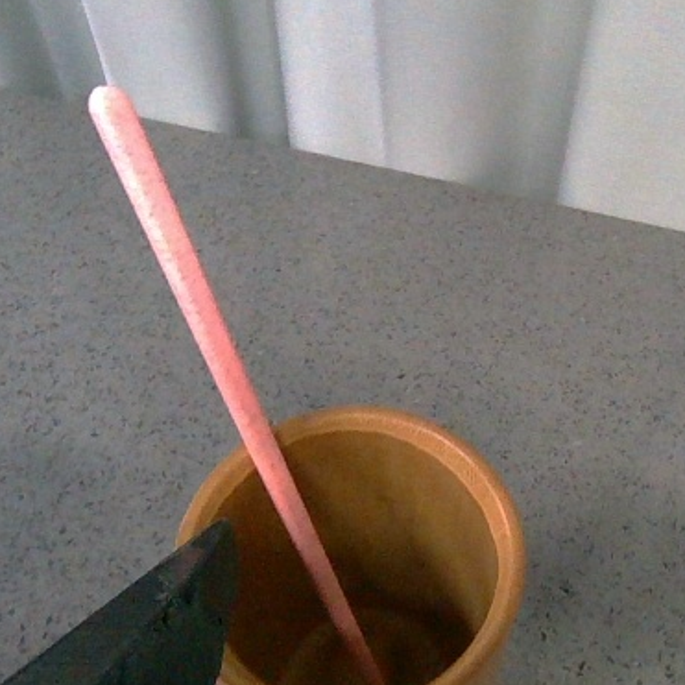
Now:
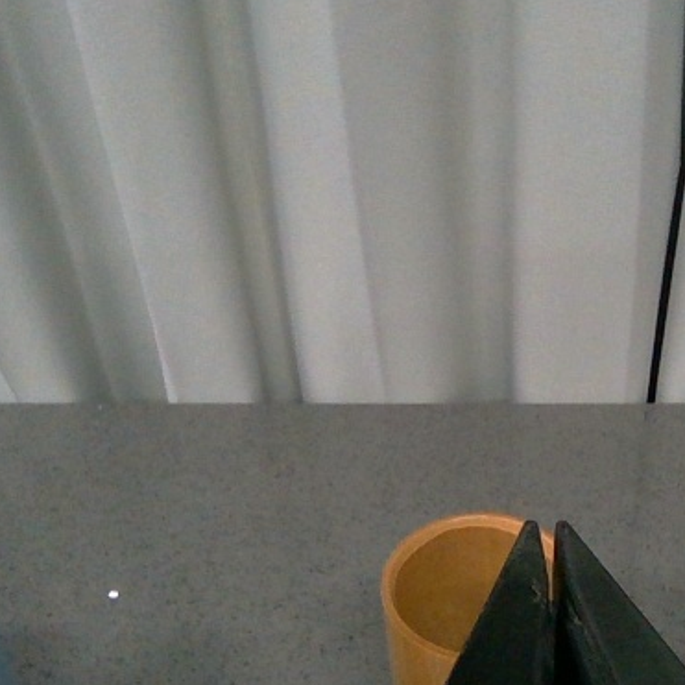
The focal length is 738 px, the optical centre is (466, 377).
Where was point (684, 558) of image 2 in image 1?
out of view
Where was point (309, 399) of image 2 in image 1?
[289, 142]
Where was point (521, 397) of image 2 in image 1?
[565, 199]
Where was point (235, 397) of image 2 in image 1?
[195, 120]
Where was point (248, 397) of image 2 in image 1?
[212, 123]
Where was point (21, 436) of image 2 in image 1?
out of view
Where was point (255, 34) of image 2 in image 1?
out of view
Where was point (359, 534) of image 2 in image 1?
[292, 349]
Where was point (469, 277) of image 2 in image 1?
[529, 8]
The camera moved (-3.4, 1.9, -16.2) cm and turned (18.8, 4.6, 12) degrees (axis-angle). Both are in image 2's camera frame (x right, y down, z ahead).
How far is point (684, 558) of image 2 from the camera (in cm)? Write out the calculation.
In image 1: out of view, so can't triangulate
Depth by eye: about 49.4 cm
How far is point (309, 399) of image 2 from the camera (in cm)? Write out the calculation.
In image 1: (289, 142)
Lens distortion: small
With the camera's turn undone = (289, 142) rotated by (-18.8, -4.6, -12) degrees = (214, 434)
Parallax in x = 214 - 309 = -95 px
Pixels from centre = 214 - 466 = -252 px
Depth = (focal length * move right - pixels from centre * move ahead) / parallax = (738 * (-3.4) - (-252) * (-16.2)) / (-95) = (-2509.2 - 4082.4) / (-95) = -6591.6 / (-95) = 69.4 cm
